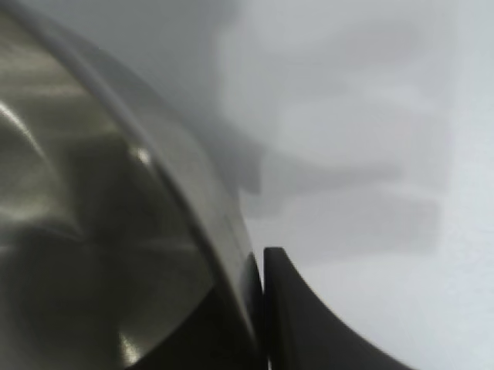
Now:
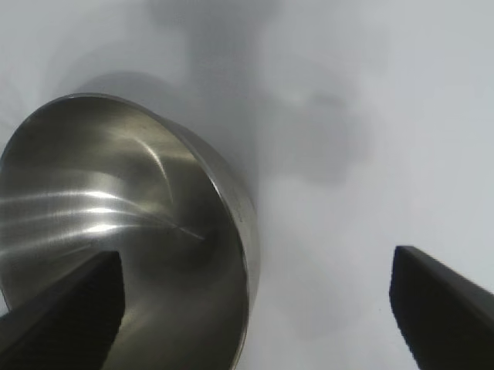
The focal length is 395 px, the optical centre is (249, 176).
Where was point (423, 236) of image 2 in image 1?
[332, 153]
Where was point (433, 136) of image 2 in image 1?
out of view
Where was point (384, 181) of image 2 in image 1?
[264, 62]
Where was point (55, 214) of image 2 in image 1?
out of view
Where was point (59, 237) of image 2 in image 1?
out of view
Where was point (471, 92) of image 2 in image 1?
out of view
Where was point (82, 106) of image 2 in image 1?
out of view
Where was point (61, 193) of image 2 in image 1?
out of view
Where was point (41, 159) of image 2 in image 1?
out of view
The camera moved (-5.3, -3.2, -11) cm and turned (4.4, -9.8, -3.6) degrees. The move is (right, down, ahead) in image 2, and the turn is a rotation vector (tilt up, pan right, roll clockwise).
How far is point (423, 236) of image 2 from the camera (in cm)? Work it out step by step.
Match in image 1: (332, 153)
Lens distortion: small
Without the rotation = (332, 153) rotated by (-4.4, 9.8, 3.6) degrees = (406, 191)
Parallax in y = 191 − 236 = -45 px
Pixels from centre = 191 − 176 = 15 px
Depth = (focal length × move down − pixels from centre × move ahead) / parallax = (395 × (-3.2) − 15 × (-11)) / (-45) = (-1264 − (-165)) / (-45) = -1099 / (-45) = 24.4 cm
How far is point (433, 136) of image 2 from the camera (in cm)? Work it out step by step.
Match in image 1: out of view, so can't triangulate
Depth ≈ 24.0 cm
